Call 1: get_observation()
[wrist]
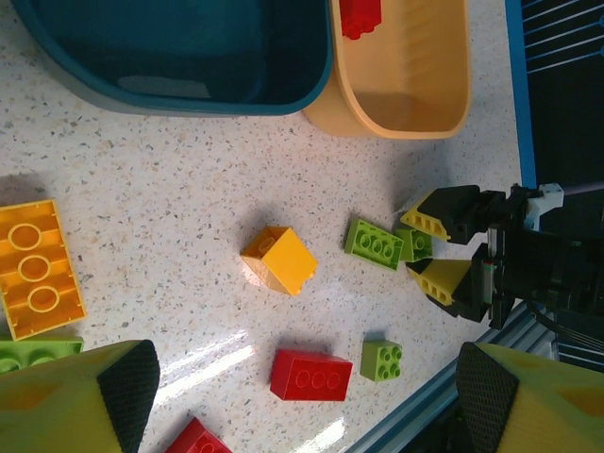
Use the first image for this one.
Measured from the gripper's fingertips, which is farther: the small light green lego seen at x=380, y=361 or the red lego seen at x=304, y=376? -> small light green lego
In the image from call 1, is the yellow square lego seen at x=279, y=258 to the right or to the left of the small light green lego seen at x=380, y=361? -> left
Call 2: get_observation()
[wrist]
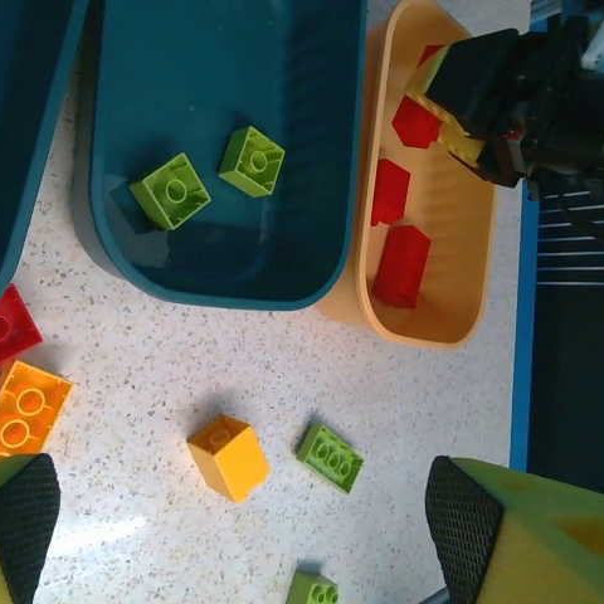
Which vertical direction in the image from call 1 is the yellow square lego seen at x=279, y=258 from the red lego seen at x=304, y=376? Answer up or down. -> up
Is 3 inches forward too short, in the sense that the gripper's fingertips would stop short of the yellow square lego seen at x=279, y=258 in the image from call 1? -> yes
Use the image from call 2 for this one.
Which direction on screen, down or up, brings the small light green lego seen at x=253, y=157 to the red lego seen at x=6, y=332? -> down
